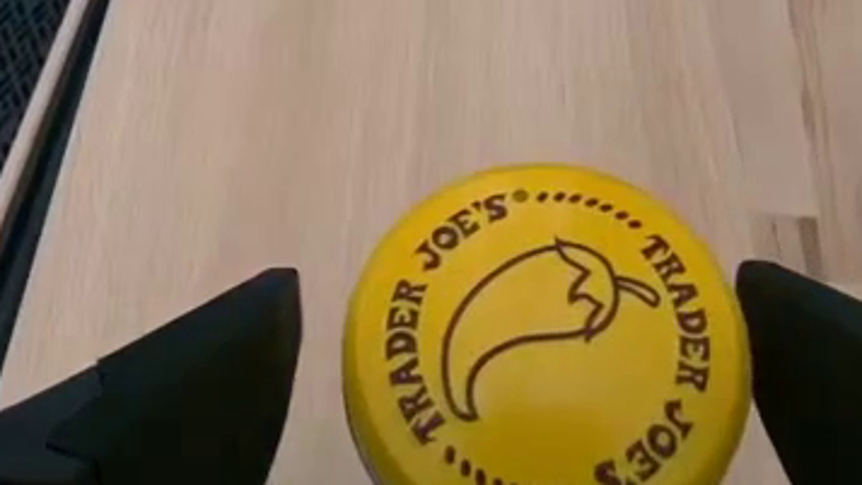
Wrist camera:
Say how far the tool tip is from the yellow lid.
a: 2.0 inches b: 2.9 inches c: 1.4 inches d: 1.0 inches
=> d: 1.0 inches
